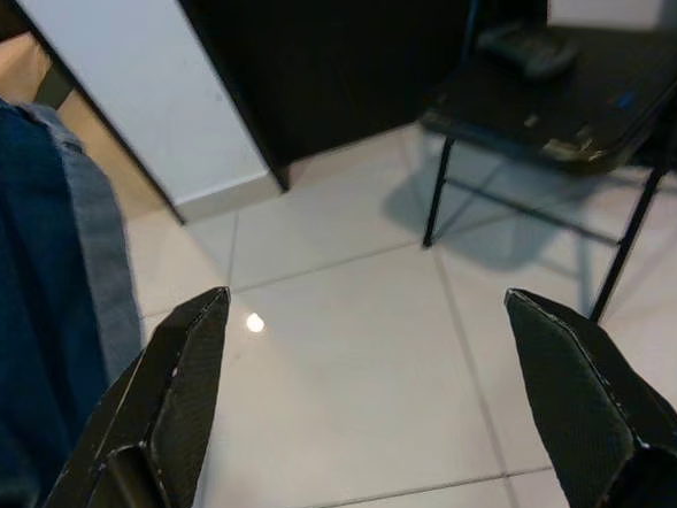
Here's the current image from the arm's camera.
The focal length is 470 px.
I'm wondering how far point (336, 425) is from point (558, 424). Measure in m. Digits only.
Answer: 0.862
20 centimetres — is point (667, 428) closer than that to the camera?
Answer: yes
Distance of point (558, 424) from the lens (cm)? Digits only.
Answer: 8.9
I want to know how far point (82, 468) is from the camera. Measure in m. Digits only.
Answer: 0.065
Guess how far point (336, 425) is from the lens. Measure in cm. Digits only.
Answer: 89.8
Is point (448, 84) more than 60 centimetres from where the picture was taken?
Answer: yes
